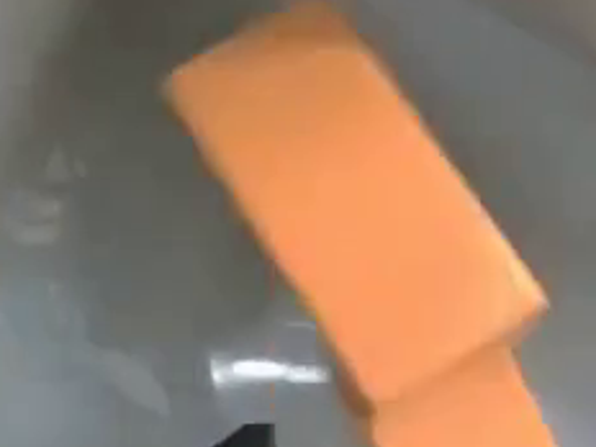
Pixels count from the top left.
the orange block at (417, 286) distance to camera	14.1 cm.
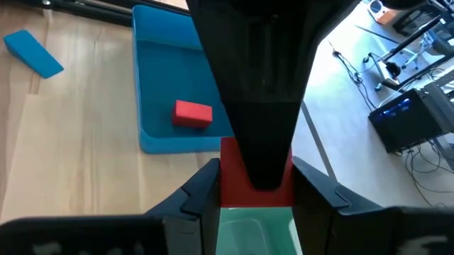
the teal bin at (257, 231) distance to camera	35.1 cm.
